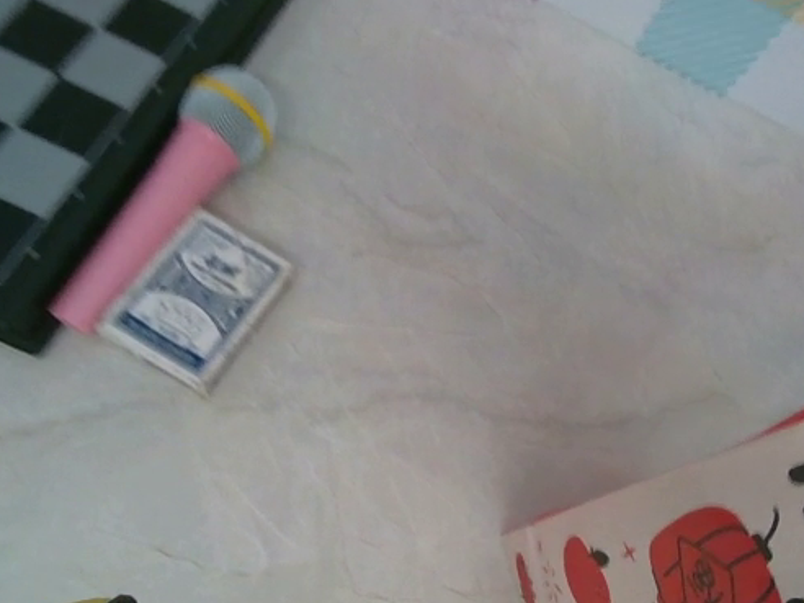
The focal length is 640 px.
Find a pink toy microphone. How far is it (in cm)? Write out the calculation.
Pixel: (227, 111)
Edge pixels: (92, 331), (253, 77)
Size in pixels = √((253 − 92)² + (331 − 77)²) = 301 px
Real size ≈ 17.1 cm
Distance from the camera = focal length × real size ÷ size in pixels = 640 × 17.1 ÷ 301 = 36.4 cm
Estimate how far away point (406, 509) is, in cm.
36.5
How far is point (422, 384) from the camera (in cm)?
39.1
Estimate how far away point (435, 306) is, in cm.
40.9
